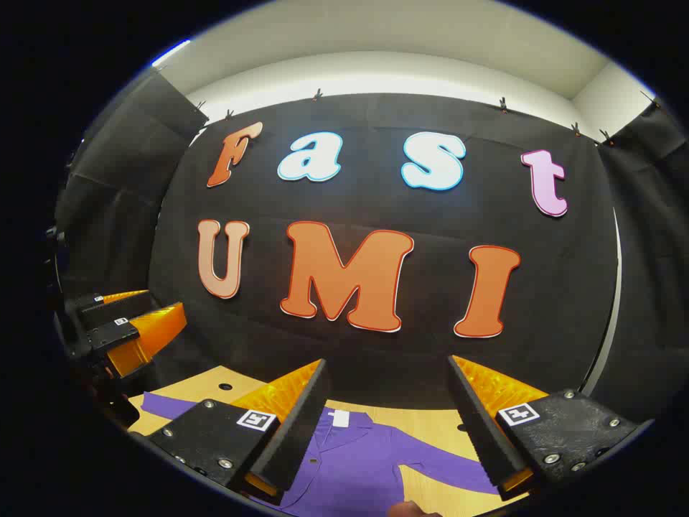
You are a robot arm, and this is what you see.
need distance the surface at column 438, row 344 to the light wooden tabletop at column 438, row 423
Answer: 35.9 cm.
Estimate, in the real 3D scene, the distance from the surface at column 436, row 368 to the surface at column 445, row 340.
Answer: 12.2 cm.
In this picture, how far from the camera is the light wooden tabletop at column 438, row 423?
Answer: 54.2 cm.
Give the depth of the surface at column 563, row 203 relative to the camera.
Answer: 48.6 cm.
Say the depth of the surface at column 445, row 340.
Answer: 57.8 cm.
Range to the surface at column 381, row 173?
Answer: 61.8 cm.
Find the depth of the surface at column 436, row 368.
Answer: 59.7 cm.
What's the z-distance of the surface at column 364, row 335 from the camera?
Answer: 62.4 cm.
